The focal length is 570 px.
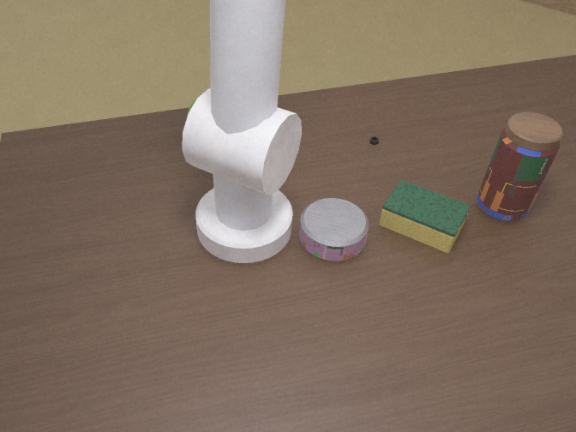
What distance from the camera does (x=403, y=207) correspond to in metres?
0.73

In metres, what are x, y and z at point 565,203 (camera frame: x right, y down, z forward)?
(0.378, -0.017, 0.799)

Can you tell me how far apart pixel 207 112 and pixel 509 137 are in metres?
0.36

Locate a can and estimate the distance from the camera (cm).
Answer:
[333, 229], 69.6 cm

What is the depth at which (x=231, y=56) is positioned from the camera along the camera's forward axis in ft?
1.76

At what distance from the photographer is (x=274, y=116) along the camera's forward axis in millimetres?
594

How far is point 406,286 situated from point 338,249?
92 mm

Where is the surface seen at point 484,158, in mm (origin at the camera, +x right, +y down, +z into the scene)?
(292, -86, 863)

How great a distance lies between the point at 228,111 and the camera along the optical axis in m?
0.57

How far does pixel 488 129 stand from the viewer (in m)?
0.91

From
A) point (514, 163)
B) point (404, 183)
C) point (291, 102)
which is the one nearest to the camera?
point (514, 163)

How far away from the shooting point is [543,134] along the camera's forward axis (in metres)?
0.68

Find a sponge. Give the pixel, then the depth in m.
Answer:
(423, 215), 0.718 m

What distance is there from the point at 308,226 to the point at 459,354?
8.78 inches

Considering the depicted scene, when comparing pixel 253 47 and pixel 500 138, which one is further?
pixel 500 138

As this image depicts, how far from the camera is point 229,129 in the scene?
58.8 centimetres

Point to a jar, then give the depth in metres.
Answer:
(519, 165), 0.700 metres

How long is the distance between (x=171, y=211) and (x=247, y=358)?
24.8cm

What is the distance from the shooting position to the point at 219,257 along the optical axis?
694 millimetres

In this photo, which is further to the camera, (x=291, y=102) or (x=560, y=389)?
(x=291, y=102)
